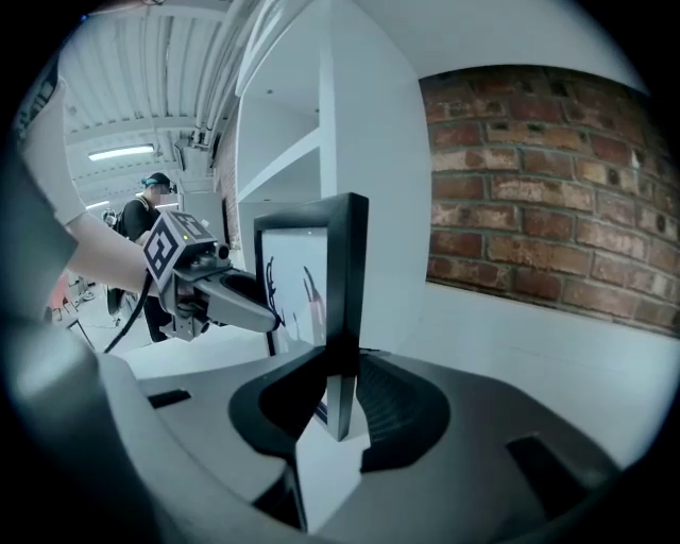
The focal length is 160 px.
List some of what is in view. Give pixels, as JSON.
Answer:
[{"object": "strip light", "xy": [122, 152]}]

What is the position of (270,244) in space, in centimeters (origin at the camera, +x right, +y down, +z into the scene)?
(-6.6, -2.2, 14.7)

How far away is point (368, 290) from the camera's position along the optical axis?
0.13 m

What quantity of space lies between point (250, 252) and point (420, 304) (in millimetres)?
341

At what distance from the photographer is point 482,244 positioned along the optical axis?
254mm

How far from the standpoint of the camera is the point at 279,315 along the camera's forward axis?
15.1 cm

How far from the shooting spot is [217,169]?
6.770 ft

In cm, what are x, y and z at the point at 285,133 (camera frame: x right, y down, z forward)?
(-12.1, -30.2, 28.9)

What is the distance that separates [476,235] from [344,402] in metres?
0.35

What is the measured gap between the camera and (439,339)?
24.9 cm

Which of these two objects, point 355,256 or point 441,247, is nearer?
point 355,256

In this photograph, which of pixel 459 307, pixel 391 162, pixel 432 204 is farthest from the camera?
pixel 432 204

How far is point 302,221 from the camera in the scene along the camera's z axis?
11.3cm

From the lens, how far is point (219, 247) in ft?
0.58

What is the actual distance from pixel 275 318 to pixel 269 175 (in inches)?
6.00

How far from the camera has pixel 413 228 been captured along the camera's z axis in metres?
0.18

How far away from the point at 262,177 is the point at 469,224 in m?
0.37

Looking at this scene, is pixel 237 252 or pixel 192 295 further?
pixel 237 252
